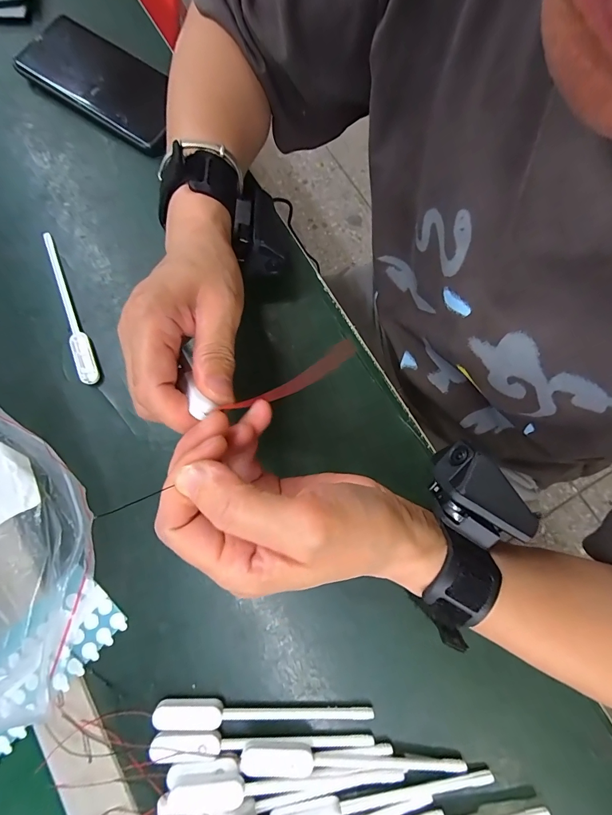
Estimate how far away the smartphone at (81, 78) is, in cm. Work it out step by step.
Opposite edges: (14, 58), (164, 151)
True size across the line of sight: about 16.6 cm
Size in the image = sqrt((164 - 14)^2 + (151 - 58)^2) = 176 px
Focal length: about 360 px
Distance from the camera = focal length * true size / size in the image = 360 * 16.6 / 176 = 34.0 cm
